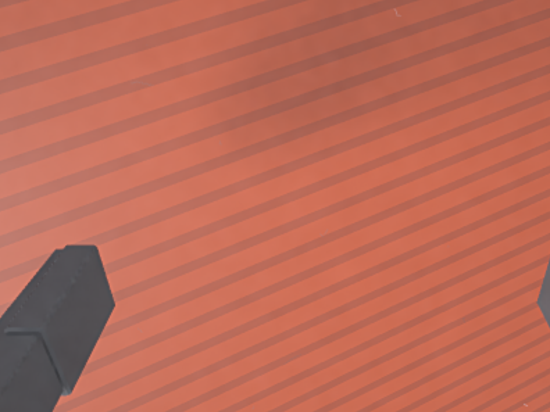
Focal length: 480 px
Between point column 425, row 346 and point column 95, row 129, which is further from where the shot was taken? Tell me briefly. It's point column 425, row 346.
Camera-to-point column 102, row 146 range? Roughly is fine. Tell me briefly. Looks like 16 centimeters.
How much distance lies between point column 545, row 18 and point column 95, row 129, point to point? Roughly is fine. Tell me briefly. Around 17 centimeters.
